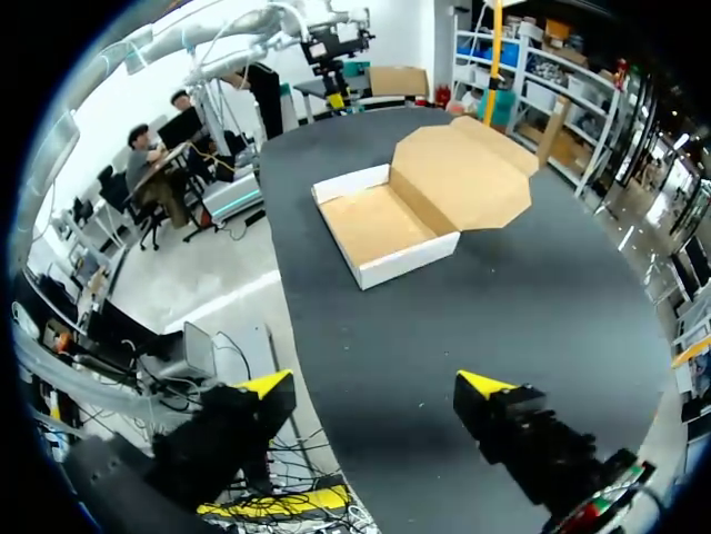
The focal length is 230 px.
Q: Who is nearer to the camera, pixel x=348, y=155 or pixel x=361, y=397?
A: pixel x=361, y=397
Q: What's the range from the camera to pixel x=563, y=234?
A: about 340 millimeters
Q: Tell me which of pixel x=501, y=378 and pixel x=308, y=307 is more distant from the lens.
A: pixel x=308, y=307
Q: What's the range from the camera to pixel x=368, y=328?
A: about 268 millimeters
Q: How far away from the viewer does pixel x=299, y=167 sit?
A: about 481 millimeters
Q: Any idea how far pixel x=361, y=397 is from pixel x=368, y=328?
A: about 80 millimeters
